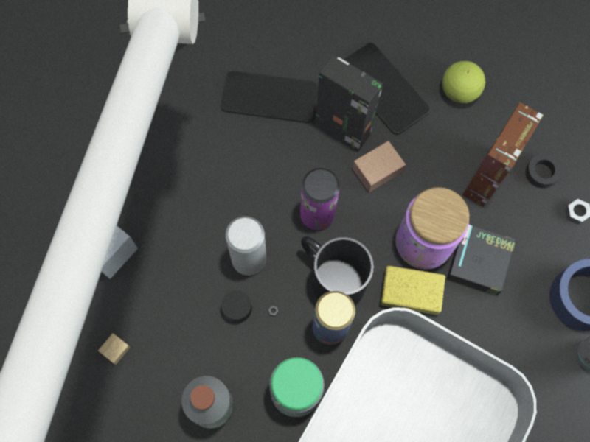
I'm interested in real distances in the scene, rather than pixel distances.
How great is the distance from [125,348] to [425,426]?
1.468ft

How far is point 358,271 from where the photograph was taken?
1.192m

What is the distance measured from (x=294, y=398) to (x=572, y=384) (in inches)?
16.64

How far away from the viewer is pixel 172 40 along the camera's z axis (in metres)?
0.773

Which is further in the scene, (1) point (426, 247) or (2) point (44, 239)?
(2) point (44, 239)

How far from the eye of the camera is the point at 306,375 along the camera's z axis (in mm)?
1040

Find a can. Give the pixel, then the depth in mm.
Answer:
[246, 245], 1068 mm

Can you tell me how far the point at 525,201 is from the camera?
1234 millimetres

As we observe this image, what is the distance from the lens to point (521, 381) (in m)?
1.082

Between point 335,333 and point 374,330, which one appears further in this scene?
point 374,330

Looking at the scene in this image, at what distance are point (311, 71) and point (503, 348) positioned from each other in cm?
53.9

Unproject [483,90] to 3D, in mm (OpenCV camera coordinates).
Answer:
(311, -215, 1293)

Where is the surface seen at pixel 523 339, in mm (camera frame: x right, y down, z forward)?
(339, 177, 1166)

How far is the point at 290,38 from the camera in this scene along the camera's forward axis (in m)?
1.320

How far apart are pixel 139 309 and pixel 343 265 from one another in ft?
1.028

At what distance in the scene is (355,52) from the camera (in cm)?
130.3

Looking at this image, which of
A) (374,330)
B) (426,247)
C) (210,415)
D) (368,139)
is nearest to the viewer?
(210,415)

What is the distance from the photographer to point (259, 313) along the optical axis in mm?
1175
